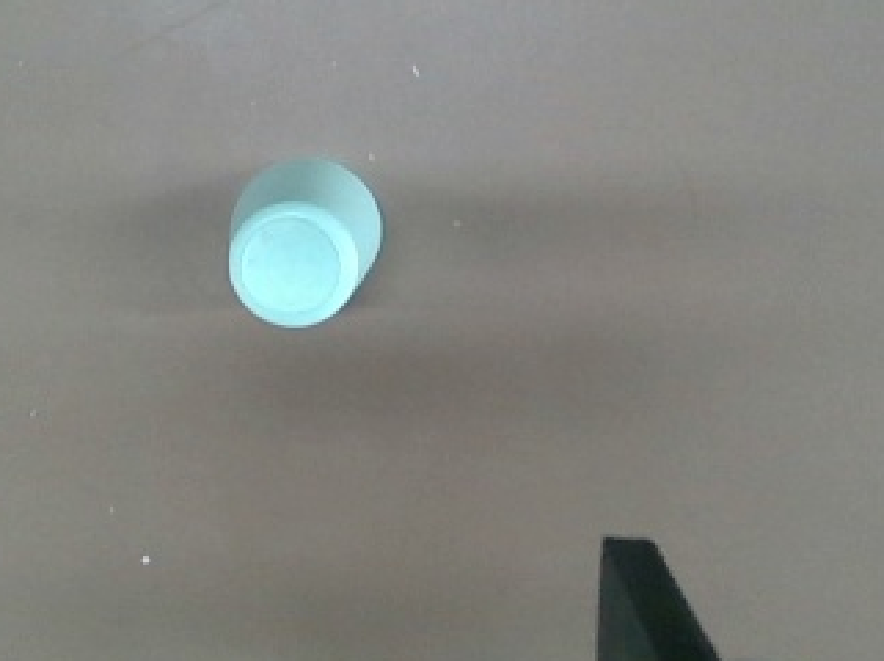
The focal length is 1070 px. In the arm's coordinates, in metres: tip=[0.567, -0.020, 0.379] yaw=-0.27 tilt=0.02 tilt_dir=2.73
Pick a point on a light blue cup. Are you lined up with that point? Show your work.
Light blue cup: at (309, 227)
Where the gripper would land: (351, 231)
Offset right in the image ≈ -0.017 m
Offset up in the image ≈ 0.004 m
Image right, in the arm's axes = (cos(yaw), sin(yaw)) = (cos(-0.27), sin(-0.27)) = (0.964, -0.267)
Image up, in the arm's axes = (-sin(yaw), cos(yaw)) = (0.267, 0.964)
Move = offset right · image right + offset up · image up = -0.017 · (0.964, -0.267) + 0.004 · (0.267, 0.964) = (-0.015, 0.008) m
Goal = tip + move = (0.567, -0.020) + (-0.015, 0.008) = (0.552, -0.012) m
Distance to move = √((-0.015)² + 0.008²) = 0.017 m
Lined up (within 0.02 m)? 0.017 < 0.02, so yes
